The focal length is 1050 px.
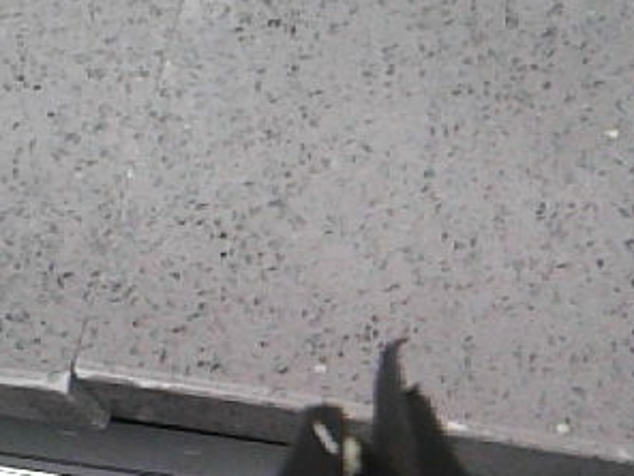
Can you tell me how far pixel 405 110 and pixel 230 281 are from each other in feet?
0.225

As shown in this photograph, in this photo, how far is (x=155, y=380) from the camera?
26.4 cm

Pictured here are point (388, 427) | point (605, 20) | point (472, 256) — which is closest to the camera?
point (388, 427)

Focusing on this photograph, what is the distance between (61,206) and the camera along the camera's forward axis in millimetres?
286

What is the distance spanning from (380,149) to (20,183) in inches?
3.87

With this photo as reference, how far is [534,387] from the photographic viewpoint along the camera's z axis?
257 mm

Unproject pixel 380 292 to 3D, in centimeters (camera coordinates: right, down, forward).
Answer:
(1.6, 1.4, 26.9)

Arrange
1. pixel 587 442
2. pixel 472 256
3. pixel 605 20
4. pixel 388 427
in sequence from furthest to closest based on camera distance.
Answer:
pixel 605 20, pixel 472 256, pixel 587 442, pixel 388 427

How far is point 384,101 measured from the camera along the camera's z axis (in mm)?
292

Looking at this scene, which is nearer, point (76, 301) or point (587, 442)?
point (587, 442)

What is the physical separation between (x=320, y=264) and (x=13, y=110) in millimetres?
100

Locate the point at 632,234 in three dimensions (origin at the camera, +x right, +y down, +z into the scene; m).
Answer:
(0.082, -0.001, 0.271)

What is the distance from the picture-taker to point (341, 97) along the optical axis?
0.294 meters

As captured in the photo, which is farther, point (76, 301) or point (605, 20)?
point (605, 20)

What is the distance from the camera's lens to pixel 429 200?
27.9 centimetres

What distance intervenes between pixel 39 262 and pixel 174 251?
0.116ft

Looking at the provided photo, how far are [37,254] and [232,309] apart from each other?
55mm

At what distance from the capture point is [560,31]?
298 mm

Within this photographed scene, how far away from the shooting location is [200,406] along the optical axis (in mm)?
268

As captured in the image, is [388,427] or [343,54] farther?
[343,54]

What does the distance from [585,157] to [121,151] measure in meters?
0.127

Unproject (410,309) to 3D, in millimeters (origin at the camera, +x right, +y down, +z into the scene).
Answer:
(24, 18, 267)

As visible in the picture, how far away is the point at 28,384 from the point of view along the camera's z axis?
26.7 centimetres
